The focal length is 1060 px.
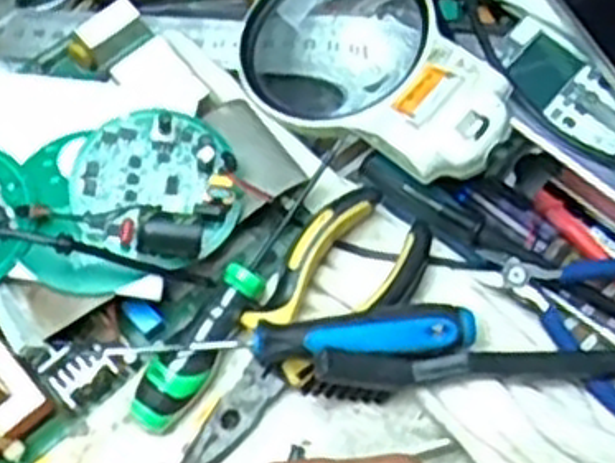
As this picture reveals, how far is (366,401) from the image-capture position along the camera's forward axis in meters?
0.451

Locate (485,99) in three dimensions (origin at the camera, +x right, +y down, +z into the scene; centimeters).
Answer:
(7.7, -5.7, 45.3)

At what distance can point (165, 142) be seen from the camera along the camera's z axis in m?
0.460

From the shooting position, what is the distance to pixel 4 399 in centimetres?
43.8

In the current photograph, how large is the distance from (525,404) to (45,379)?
201mm

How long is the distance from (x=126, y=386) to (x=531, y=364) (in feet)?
0.569

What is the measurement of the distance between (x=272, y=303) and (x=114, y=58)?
145 millimetres

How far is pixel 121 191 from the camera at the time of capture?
45.4cm

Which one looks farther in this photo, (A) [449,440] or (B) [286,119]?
(B) [286,119]

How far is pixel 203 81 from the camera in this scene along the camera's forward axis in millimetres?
495

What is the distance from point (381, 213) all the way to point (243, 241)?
65 millimetres

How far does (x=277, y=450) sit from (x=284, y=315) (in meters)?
0.058

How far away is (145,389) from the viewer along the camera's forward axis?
44.9cm

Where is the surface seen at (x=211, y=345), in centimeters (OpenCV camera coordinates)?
(-3.9, 4.7, 44.2)

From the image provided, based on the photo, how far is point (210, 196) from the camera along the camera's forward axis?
45.4 centimetres

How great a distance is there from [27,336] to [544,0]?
27.7cm

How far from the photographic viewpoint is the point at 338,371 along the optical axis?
425 millimetres

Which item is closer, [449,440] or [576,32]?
[449,440]

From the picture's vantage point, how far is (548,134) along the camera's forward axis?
0.477 meters

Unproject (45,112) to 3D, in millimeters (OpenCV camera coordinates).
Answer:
(-118, -54, 485)

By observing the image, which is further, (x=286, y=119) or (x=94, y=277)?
(x=286, y=119)
